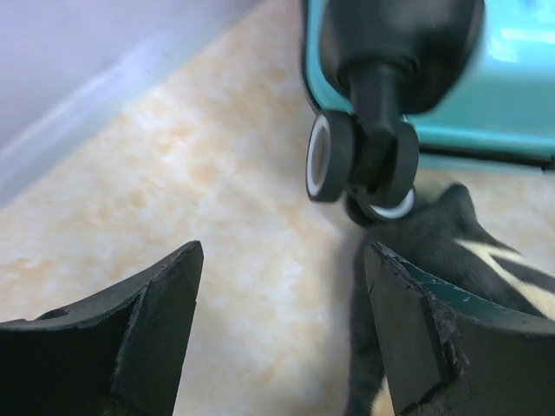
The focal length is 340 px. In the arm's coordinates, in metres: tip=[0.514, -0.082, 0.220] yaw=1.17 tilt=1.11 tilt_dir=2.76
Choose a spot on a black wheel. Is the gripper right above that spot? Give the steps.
Black wheel: pixel (401, 160)
Where the gripper would land: (295, 273)
Offset right in the picture ≈ 0.065 m
Offset up in the picture ≈ 0.055 m
Picture right, in the arm's axes = (cos(yaw), sin(yaw)) = (cos(1.17), sin(1.17)) = (0.390, 0.921)
Picture up, in the arm's axes = (-sin(yaw), cos(yaw)) = (-0.921, 0.390)
Move = offset right · picture right + offset up · picture up = 0.065 · (0.390, 0.921) + 0.055 · (-0.921, 0.390) = (-0.025, 0.081) m
Goal = tip + move = (0.514, -0.082) + (-0.025, 0.081) = (0.489, -0.001) m
Distance to move = √((-0.025)² + 0.081²) = 0.085 m
Lined up (within 0.02 m)? 0.085 ≥ 0.02, so no
